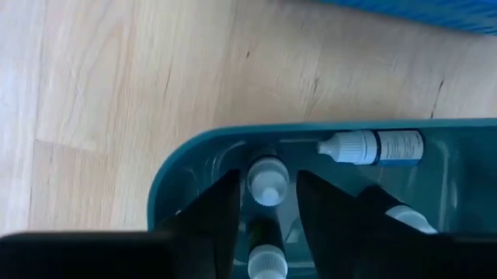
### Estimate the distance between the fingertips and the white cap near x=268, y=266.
0.037 m

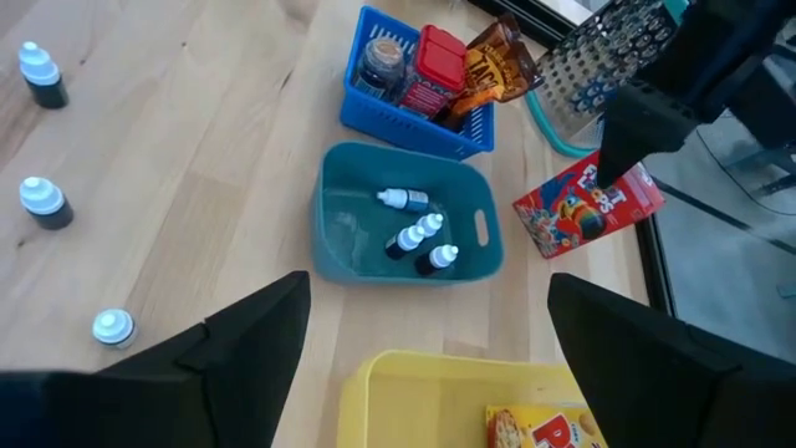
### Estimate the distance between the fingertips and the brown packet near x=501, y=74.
0.329 m

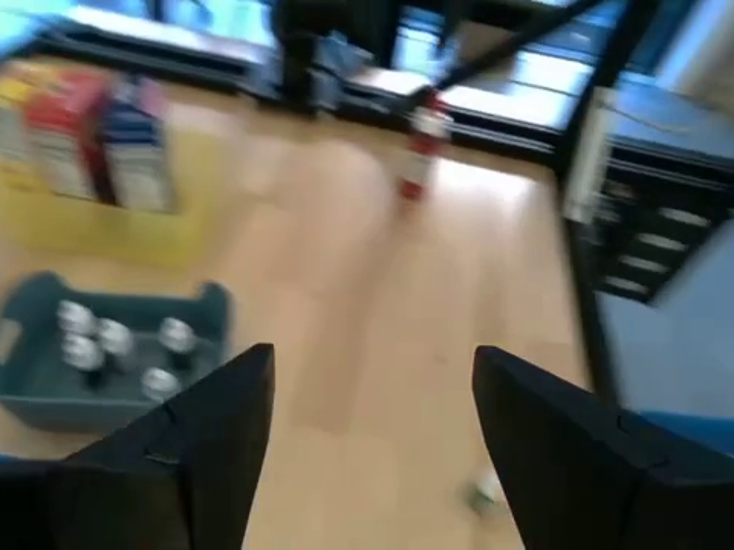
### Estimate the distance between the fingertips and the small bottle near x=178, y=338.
0.265 m

